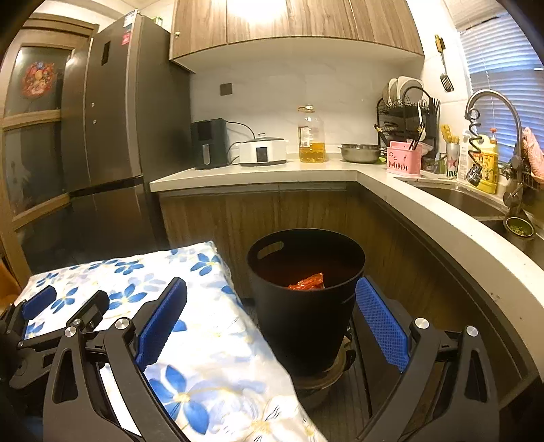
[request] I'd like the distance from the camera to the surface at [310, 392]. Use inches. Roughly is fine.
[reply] 17in
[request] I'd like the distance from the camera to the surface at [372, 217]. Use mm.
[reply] 715mm
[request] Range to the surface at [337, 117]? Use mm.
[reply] 1226mm
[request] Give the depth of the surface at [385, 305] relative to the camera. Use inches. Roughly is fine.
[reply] 3in
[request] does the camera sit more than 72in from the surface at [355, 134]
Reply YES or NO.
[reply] NO
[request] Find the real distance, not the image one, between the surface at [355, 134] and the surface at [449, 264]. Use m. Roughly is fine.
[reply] 1.22m
